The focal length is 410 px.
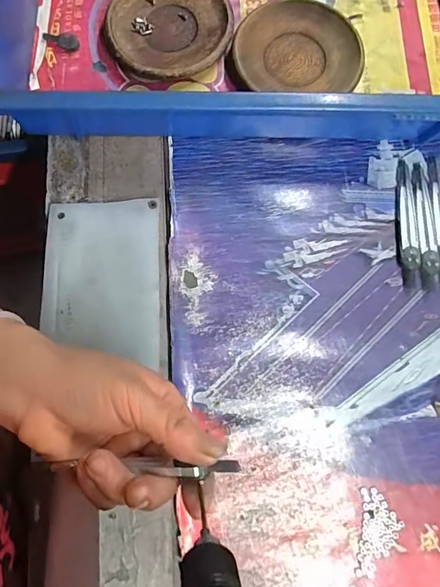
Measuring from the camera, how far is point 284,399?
0.34 meters

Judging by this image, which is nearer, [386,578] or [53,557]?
[53,557]

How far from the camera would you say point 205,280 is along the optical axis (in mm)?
341

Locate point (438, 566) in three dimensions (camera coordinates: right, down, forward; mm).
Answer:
(147, 184, 345)

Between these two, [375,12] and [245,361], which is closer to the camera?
[245,361]

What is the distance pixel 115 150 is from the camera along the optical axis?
0.34 m

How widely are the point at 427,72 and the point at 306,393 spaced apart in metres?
0.31

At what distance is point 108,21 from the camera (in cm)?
32.3

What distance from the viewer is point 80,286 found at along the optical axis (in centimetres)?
31.8

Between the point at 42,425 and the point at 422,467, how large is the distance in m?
0.28

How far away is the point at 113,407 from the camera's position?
232 mm

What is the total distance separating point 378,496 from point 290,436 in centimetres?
7.4

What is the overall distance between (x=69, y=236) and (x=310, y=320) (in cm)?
20.9

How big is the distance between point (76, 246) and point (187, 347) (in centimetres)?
12.2

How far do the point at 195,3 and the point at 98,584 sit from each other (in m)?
0.48

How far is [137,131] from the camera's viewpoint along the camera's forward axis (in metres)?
0.33

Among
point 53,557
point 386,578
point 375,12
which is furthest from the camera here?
point 375,12

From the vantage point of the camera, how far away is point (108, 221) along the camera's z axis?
32.5 centimetres

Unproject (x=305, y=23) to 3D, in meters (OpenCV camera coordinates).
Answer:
(0.076, -0.253, 0.356)

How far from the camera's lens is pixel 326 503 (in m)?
0.34

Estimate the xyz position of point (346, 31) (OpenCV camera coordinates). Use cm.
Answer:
(11.2, -24.3, 35.7)

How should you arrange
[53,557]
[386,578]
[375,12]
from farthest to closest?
[375,12]
[386,578]
[53,557]
